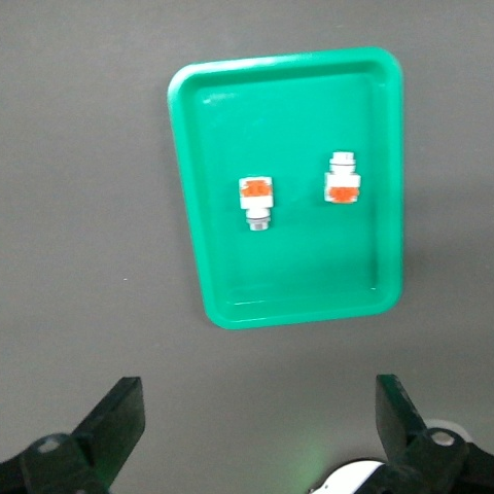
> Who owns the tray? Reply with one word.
Unknown
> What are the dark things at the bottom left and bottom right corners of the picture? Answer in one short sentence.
They look like the black fingers of a gripper.
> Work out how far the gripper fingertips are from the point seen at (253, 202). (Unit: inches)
The fingertips are 13.6 in from the point seen at (253, 202).
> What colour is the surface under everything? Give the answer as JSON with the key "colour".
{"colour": "grey"}
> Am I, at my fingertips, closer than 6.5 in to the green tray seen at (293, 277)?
nope
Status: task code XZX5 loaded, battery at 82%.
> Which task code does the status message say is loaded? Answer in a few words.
Task code XZX5
